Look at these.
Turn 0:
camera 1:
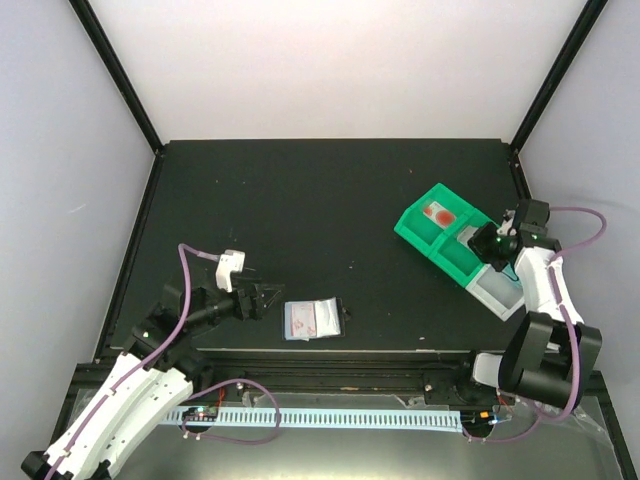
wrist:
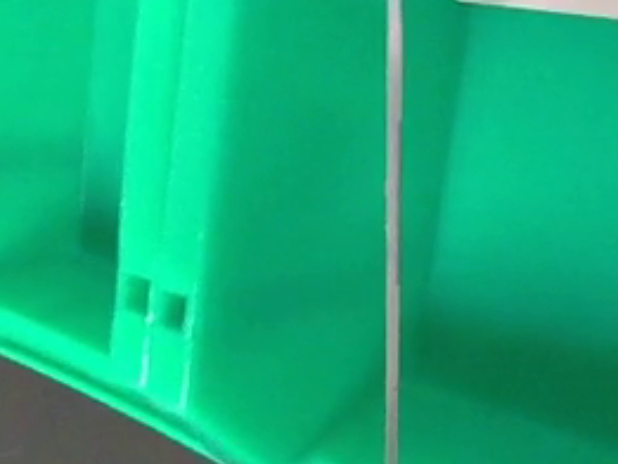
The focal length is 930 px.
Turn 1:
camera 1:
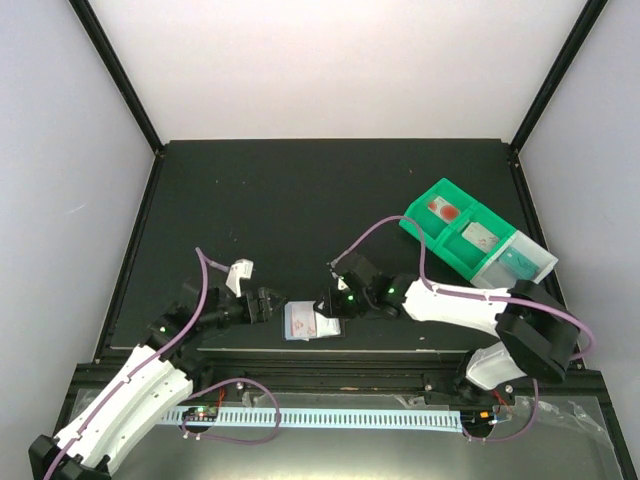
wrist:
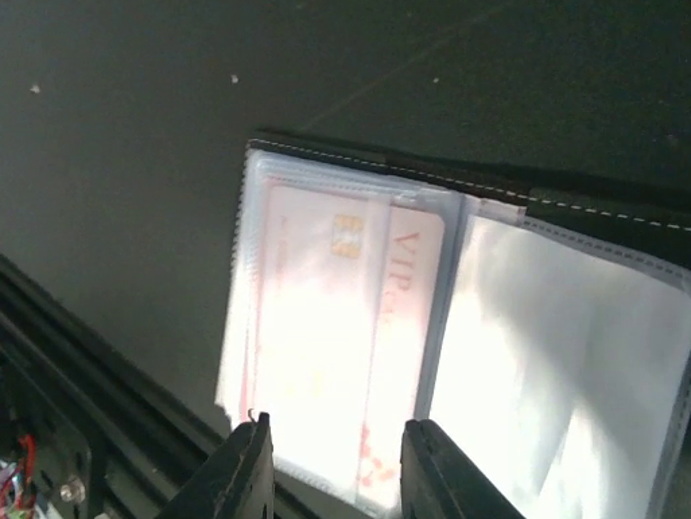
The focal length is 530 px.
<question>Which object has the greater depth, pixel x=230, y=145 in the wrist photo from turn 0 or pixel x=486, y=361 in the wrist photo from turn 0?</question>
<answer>pixel x=486, y=361 in the wrist photo from turn 0</answer>
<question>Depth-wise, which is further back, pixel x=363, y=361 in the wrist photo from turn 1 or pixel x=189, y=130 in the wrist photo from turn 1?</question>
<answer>pixel x=189, y=130 in the wrist photo from turn 1</answer>
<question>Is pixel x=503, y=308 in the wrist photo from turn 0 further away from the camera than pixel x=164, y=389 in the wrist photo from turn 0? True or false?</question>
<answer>true</answer>
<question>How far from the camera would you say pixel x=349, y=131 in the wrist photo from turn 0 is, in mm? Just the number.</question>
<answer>174</answer>
